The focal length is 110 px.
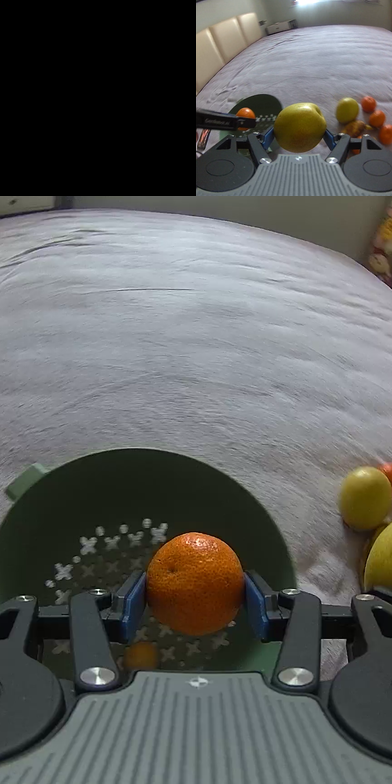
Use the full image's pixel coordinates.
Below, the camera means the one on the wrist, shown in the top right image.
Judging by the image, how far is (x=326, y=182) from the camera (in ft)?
0.128

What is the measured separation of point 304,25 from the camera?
194.7cm

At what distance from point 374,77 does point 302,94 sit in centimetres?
29.1

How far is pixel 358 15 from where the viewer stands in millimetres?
1415

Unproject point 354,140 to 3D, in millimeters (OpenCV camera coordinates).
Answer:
(53, 37, 83)

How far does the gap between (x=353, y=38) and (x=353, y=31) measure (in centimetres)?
27.9

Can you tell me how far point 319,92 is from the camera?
382 mm

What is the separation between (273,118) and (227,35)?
130.1cm

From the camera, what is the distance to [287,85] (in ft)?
1.502

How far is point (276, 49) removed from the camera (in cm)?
89.9

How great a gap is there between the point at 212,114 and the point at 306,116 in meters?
0.112

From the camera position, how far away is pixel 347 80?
0.381 m

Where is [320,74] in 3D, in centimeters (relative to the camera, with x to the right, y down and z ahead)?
(10.9, -10.0, 45.6)

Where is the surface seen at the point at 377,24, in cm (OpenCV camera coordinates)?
(157.5, -144.2, 136.6)

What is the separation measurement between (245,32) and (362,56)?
1.504m

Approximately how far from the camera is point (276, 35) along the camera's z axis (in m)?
1.467

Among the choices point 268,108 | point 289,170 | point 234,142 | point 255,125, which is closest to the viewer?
point 289,170

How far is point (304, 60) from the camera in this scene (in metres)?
0.593

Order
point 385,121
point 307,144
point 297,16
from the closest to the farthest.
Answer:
point 307,144, point 385,121, point 297,16

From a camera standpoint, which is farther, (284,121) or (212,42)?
(212,42)

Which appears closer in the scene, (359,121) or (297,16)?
(359,121)

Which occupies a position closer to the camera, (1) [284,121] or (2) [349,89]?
(1) [284,121]

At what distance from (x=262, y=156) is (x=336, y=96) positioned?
32.6 cm
